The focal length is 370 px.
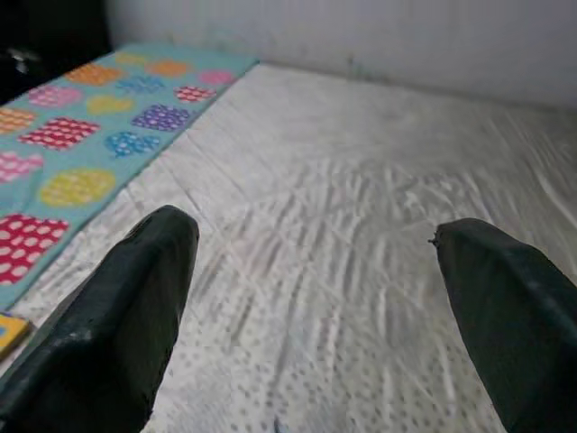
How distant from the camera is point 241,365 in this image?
46.2cm

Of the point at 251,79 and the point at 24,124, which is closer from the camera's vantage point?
the point at 24,124

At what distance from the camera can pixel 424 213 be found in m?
0.748

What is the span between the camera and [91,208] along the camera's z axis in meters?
0.675

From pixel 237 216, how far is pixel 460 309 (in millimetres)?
612

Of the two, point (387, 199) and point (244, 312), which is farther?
point (387, 199)

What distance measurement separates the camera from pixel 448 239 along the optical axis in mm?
97

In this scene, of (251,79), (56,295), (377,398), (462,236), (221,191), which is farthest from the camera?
(251,79)

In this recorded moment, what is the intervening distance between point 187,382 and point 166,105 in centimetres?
79.9

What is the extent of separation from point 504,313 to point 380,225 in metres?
0.646

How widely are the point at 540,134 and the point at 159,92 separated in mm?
1136

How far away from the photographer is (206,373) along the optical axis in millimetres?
450

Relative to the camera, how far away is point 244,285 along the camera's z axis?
1.841ft

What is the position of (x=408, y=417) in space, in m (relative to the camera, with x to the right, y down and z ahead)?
(0.143, 0.235, 0.430)

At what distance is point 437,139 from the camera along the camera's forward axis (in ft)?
3.334

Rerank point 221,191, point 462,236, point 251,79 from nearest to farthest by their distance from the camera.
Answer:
point 462,236 → point 221,191 → point 251,79

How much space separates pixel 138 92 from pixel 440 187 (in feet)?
2.825

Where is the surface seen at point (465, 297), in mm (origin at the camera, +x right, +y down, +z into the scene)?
(43, 20, 89)

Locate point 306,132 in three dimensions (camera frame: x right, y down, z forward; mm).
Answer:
(53, -218, 982)

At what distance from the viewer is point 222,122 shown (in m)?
0.985

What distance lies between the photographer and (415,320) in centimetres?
53.7

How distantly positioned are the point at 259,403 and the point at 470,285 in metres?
0.404
